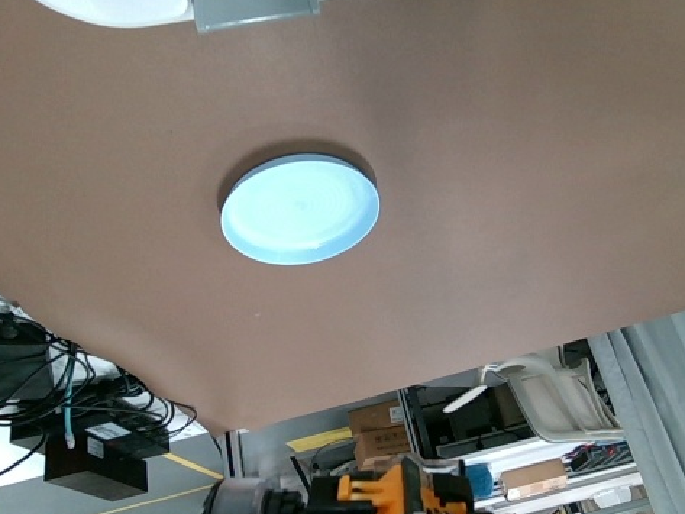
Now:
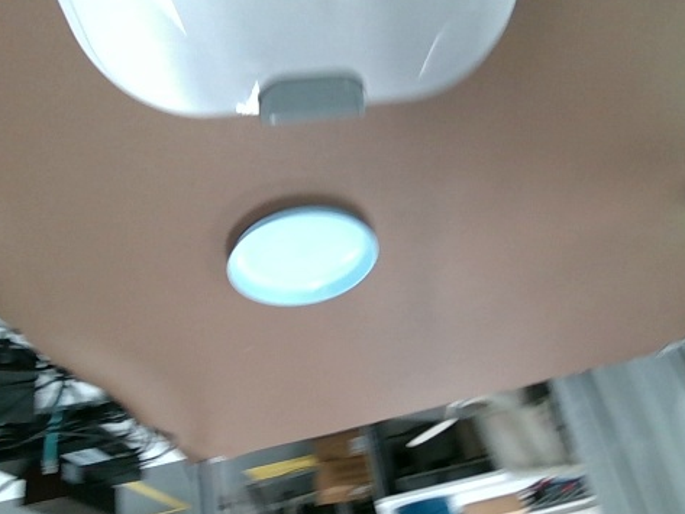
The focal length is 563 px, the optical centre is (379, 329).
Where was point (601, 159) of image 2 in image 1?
[626, 81]
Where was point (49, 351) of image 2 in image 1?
[51, 323]
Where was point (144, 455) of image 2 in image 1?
[166, 428]
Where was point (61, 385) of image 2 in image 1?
[72, 359]
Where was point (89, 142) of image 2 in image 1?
[48, 89]
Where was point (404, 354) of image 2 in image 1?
[424, 314]
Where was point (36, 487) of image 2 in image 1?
[57, 462]
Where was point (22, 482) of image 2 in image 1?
[40, 458]
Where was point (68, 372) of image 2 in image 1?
[75, 345]
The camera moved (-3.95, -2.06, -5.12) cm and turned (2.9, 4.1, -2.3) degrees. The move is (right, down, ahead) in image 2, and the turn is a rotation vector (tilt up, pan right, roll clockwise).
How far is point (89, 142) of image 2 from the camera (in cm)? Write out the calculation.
Match in image 1: (48, 89)
Lens distortion: small
With the camera's turn undone = (48, 89) rotated by (-2.9, -4.1, 2.3) degrees = (9, 98)
Parallax in x = 9 − 89 = -80 px
Pixels from centre = 9 − 379 = -370 px
Depth = (focal length × move right − pixels from centre × move ahead) ÷ parallax = (563 × (-3.95) − (-370) × (-5.12)) ÷ (-80) = (-2223.85 − 1894.4) ÷ (-80) = -4118.25 ÷ (-80) = 51.5 cm
